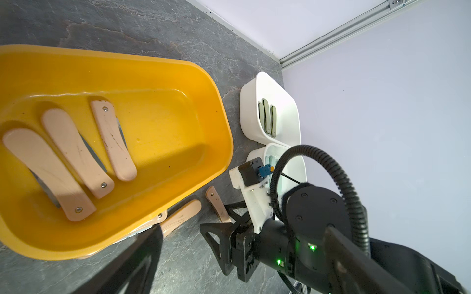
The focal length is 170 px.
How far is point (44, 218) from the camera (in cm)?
15.8
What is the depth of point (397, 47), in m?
0.510
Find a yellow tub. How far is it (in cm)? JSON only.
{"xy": [164, 96], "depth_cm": 27.5}
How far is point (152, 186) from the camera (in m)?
0.237
